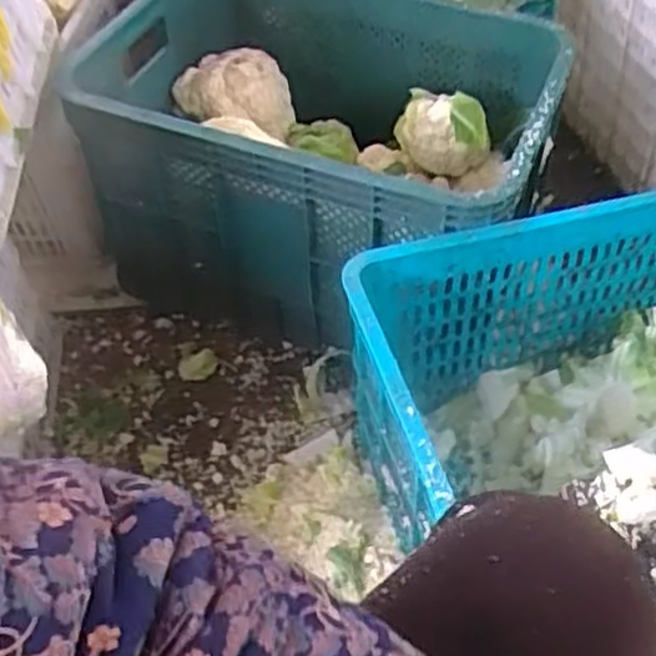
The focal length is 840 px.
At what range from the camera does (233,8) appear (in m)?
1.111

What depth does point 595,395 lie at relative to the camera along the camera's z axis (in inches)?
36.26

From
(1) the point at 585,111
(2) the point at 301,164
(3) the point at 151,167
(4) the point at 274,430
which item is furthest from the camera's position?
(1) the point at 585,111

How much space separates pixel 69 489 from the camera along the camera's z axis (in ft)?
0.893

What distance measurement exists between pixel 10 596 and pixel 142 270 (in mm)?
892

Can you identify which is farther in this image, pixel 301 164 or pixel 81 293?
pixel 81 293

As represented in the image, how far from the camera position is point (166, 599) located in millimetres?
270

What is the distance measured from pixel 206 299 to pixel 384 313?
1.039ft

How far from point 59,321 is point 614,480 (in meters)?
0.821

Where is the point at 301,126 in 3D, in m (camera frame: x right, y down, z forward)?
(-0.034, -0.266, 1.130)

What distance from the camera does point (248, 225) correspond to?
94.4 cm

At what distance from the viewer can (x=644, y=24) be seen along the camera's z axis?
3.527ft

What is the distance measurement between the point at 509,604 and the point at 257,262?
0.684 meters

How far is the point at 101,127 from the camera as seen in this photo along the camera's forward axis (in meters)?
0.904

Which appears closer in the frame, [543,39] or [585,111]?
[543,39]

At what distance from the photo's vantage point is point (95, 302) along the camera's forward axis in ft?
3.801

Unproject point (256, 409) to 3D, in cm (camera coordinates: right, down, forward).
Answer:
(-8.7, 10.2, 104.2)

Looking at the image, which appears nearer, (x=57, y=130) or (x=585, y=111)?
(x=57, y=130)

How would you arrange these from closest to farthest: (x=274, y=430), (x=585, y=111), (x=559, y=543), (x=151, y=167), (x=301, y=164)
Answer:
(x=559, y=543)
(x=301, y=164)
(x=151, y=167)
(x=274, y=430)
(x=585, y=111)

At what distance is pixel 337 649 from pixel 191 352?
85.9cm

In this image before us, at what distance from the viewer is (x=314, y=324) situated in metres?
1.031

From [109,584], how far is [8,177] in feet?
2.298

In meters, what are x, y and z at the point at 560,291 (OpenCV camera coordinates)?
(0.254, -0.040, 0.900)
